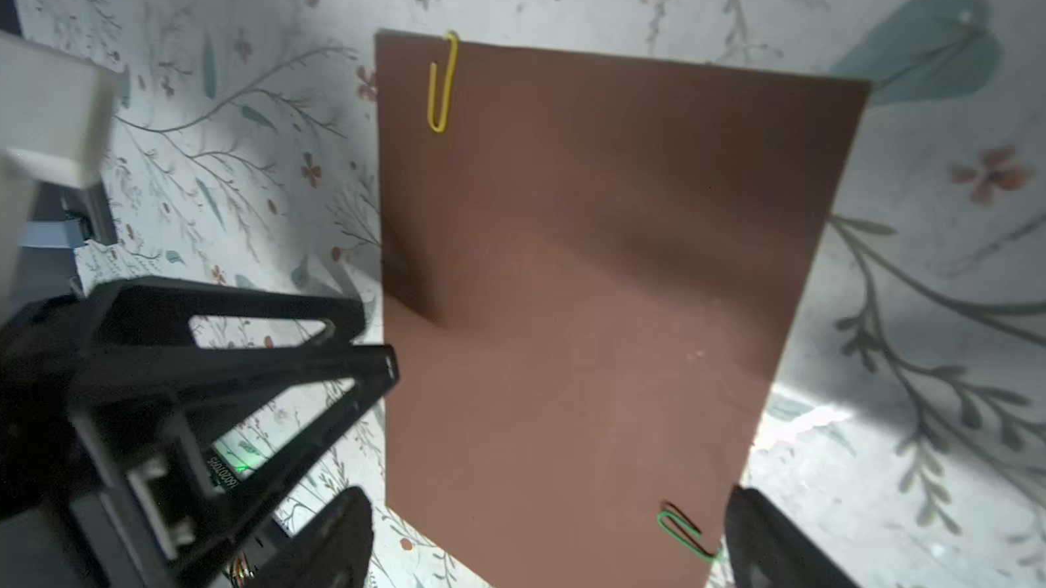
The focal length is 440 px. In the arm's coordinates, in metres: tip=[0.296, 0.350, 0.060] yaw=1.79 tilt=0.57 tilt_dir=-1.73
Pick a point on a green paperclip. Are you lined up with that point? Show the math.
Green paperclip: pixel (672, 511)
Spot straight below the gripper: (639, 400)
Error right in the picture ≈ 0.013 m
Error up in the picture ≈ -0.035 m
Picture right, in the arm's axes = (cos(yaw), sin(yaw)) = (cos(1.79), sin(1.79)) = (-0.217, 0.976)
Picture up, in the arm's axes = (-sin(yaw), cos(yaw)) = (-0.976, -0.217)
Move = error right × picture right + error up × picture up = 0.013 × (-0.217, 0.976) + (-0.035) × (-0.976, -0.217) = (0.031, 0.020) m
Target = tip + move = (0.296, 0.350) + (0.031, 0.020) = (0.327, 0.370) m
Length of the move = √(0.031² + 0.020²) = 0.037 m
Lined up (within 0.02 m)? 0.037 ≥ 0.02, so no
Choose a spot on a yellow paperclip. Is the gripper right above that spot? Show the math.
Yellow paperclip: pixel (449, 35)
Spot straight below the gripper: (639, 400)
Error right in the picture ≈ -0.065 m
Error up in the picture ≈ 0.102 m
Picture right, in the arm's axes = (cos(yaw), sin(yaw)) = (cos(1.79), sin(1.79)) = (-0.217, 0.976)
Picture up, in the arm's axes = (-sin(yaw), cos(yaw)) = (-0.976, -0.217)
Move = error right × picture right + error up × picture up = -0.065 × (-0.217, 0.976) + 0.102 × (-0.976, -0.217) = (-0.085, -0.086) m
Target = tip + move = (0.296, 0.350) + (-0.085, -0.086) = (0.211, 0.264) m
Length of the move = √((-0.085)² + (-0.086)²) = 0.121 m
Lined up (within 0.02 m)? 0.121 ≥ 0.02, so no
